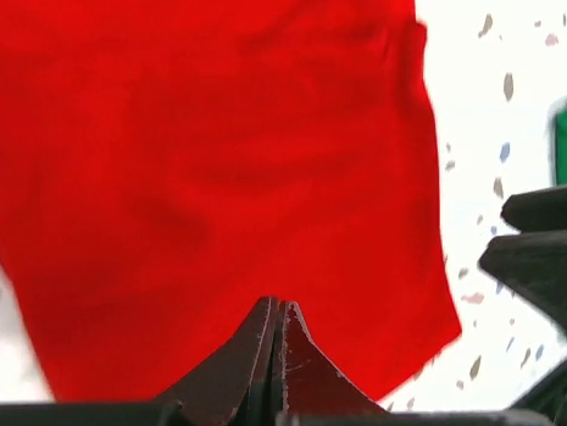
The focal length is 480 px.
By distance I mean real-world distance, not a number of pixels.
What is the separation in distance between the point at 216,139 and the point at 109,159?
0.147 ft

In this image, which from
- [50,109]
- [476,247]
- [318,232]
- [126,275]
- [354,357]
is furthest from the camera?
[476,247]

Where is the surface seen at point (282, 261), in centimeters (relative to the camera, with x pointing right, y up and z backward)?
(0.0, -2.4, -23.5)

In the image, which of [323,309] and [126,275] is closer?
[126,275]

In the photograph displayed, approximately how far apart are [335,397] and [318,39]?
190mm

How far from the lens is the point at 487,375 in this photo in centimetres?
36.8

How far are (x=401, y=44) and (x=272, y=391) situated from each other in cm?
22.6

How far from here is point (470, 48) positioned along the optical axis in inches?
11.77

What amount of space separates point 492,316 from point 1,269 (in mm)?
328

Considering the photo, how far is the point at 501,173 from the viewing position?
337 mm

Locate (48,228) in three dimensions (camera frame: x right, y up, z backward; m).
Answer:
(-0.087, -0.006, -0.178)

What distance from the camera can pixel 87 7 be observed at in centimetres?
17.3

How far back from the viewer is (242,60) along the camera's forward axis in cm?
20.9

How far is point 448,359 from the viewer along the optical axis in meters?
0.337

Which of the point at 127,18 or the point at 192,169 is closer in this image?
the point at 127,18

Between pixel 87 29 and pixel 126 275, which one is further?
pixel 126 275

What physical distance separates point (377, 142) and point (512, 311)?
21.4 cm

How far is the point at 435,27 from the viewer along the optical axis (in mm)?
280

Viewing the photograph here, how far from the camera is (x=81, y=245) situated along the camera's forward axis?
18.5 cm

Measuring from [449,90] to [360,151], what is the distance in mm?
88

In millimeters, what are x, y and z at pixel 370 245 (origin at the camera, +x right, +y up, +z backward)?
(49, -19, -267)

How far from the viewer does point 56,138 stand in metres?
0.175

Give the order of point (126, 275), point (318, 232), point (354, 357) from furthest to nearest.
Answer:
point (354, 357) > point (318, 232) > point (126, 275)
